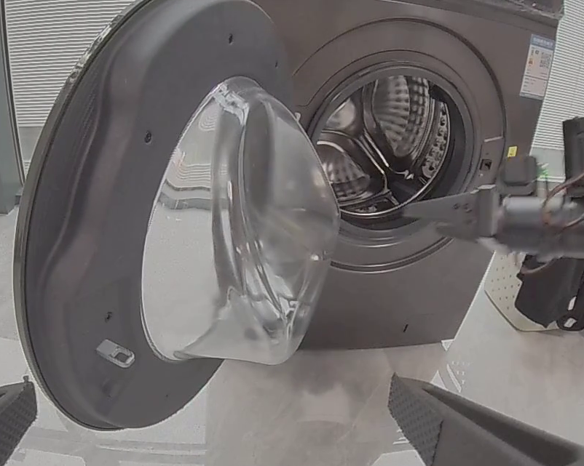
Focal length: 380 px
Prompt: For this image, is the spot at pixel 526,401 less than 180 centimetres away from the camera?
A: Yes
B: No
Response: A

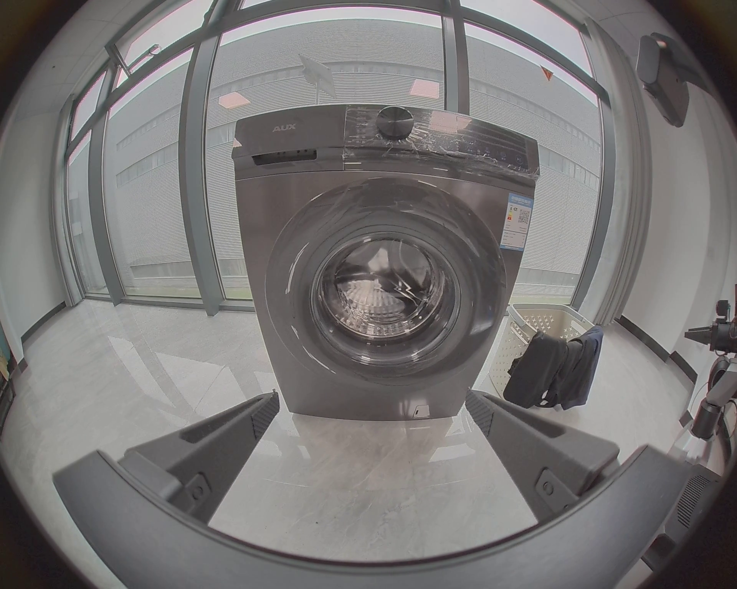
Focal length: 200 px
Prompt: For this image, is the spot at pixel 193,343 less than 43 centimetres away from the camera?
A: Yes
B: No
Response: B

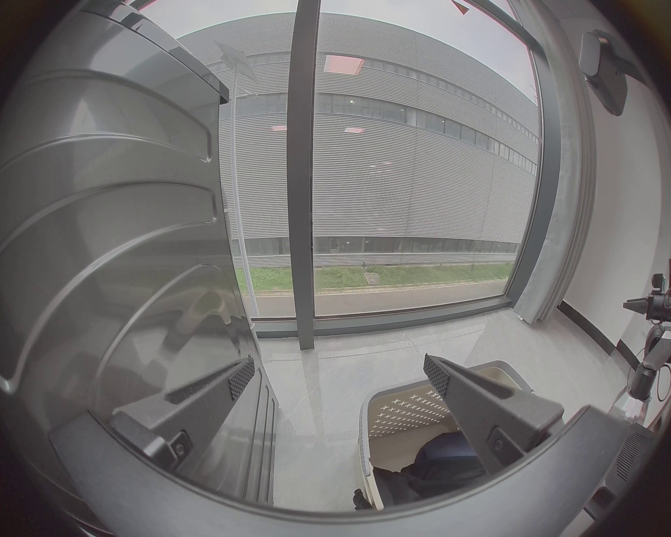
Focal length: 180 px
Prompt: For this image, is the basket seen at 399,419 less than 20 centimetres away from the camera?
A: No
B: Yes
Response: A

